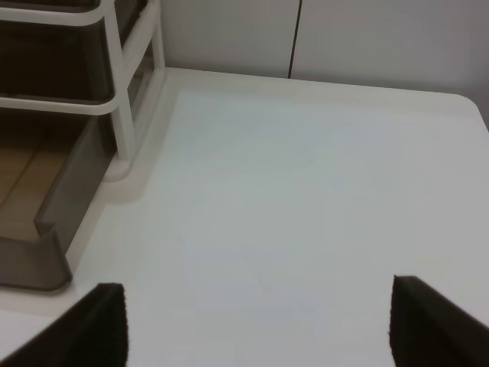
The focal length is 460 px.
Could you work out how far sideways the hand has to go to line up with the drawer at 56,156?
Answer: 192 millimeters to the left
